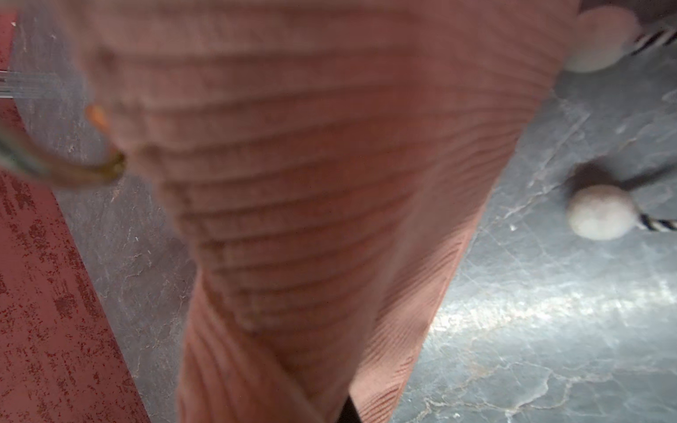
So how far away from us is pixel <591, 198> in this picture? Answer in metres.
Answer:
0.141 metres
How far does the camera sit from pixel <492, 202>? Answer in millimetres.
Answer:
170 millimetres
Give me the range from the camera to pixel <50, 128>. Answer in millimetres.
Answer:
423 millimetres
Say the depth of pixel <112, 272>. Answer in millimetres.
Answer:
431 millimetres
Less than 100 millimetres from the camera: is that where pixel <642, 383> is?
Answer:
no
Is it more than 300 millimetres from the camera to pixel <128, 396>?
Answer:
yes
